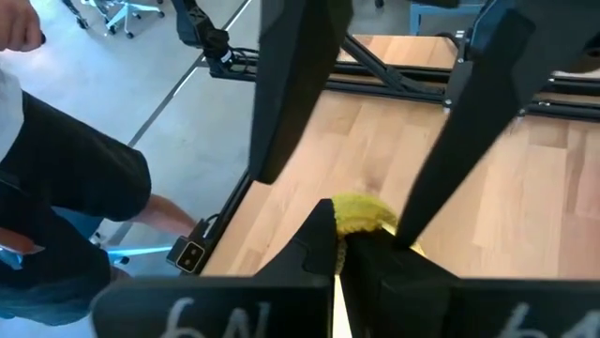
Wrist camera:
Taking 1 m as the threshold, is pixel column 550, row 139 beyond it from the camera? No
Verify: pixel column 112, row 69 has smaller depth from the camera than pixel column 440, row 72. No
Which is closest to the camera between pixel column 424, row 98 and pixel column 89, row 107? Pixel column 424, row 98
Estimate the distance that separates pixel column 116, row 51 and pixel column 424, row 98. 3.36 m
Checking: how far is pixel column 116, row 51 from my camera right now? 3.03 m
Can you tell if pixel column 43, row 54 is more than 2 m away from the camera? Yes
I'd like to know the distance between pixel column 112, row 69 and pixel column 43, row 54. 1.38 m
